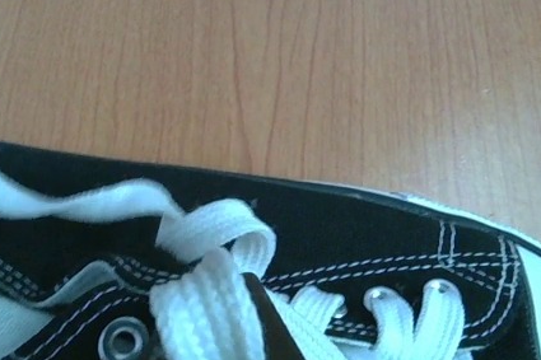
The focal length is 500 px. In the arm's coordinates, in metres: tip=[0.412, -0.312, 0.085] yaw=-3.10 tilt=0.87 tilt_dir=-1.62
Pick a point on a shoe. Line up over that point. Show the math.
Shoe: pixel (31, 279)
Going straight down, the gripper lands at: (224, 302)
Offset right in the image ≈ -0.046 m
Offset up in the image ≈ 0.007 m
Image right, in the arm's axes = (cos(yaw), sin(yaw)) = (cos(-3.10), sin(-3.10)) = (-0.999, -0.042)
Image up, in the arm's axes = (-sin(yaw), cos(yaw)) = (0.042, -0.999)
Move = offset right · image right + offset up · image up = -0.046 · (-0.999, -0.042) + 0.007 · (0.042, -0.999) = (0.046, -0.005) m
Goal = tip + move = (0.412, -0.312) + (0.046, -0.005) = (0.458, -0.317) m
Length of the move = √(0.046² + (-0.005)²) = 0.046 m
Lined up already (within 0.02 m)? 0.046 ≥ 0.02, so no
